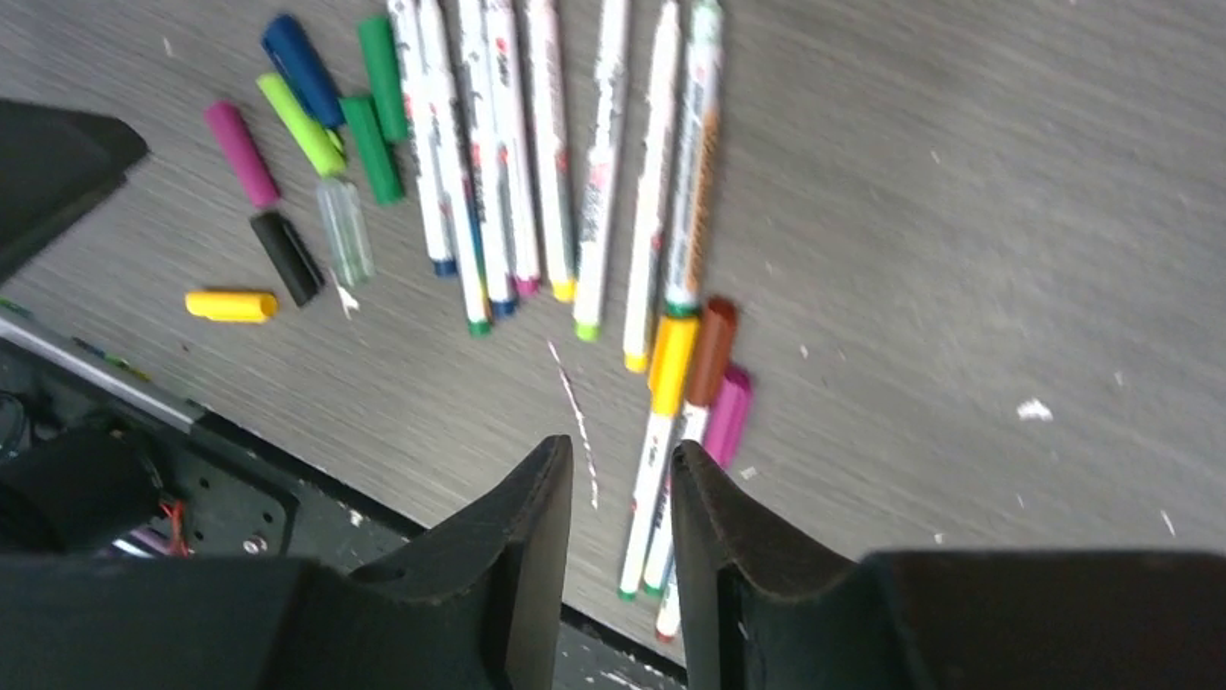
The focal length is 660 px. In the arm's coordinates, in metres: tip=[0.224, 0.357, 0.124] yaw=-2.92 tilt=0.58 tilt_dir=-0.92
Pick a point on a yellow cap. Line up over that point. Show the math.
Yellow cap: at (676, 335)
Going straight down, the gripper lands at: (693, 328)
Offset right in the picture ≈ -0.007 m
Offset up in the picture ≈ -0.003 m
Picture right, in the arm's axes = (cos(yaw), sin(yaw)) = (cos(-2.92), sin(-2.92)) = (-0.976, -0.220)
Picture up, in the arm's axes = (-sin(yaw), cos(yaw)) = (0.220, -0.976)
Move = offset right × picture right + offset up × picture up = -0.007 × (-0.976, -0.220) + (-0.003) × (0.220, -0.976) = (0.006, 0.004) m
Goal = tip + move = (0.224, 0.357) + (0.006, 0.004) = (0.230, 0.361) m
Length of the move = √(0.006² + 0.004²) = 0.007 m
Lined up to begin with (within 0.02 m)? 0.007 < 0.02, so yes
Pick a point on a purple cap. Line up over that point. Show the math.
Purple cap: at (224, 117)
Going straight down, the gripper lands at: (693, 328)
Offset right in the picture ≈ -0.192 m
Offset up in the picture ≈ 0.074 m
Picture right, in the arm's axes = (cos(yaw), sin(yaw)) = (cos(-2.92), sin(-2.92)) = (-0.976, -0.220)
Picture up, in the arm's axes = (-sin(yaw), cos(yaw)) = (0.220, -0.976)
Move = offset right × picture right + offset up × picture up = -0.192 × (-0.976, -0.220) + 0.074 × (0.220, -0.976) = (0.204, -0.030) m
Goal = tip + move = (0.224, 0.357) + (0.204, -0.030) = (0.428, 0.327) m
Length of the move = √(0.204² + (-0.030)²) = 0.206 m
Lined up to begin with (within 0.02 m)? 0.206 ≥ 0.02, so no
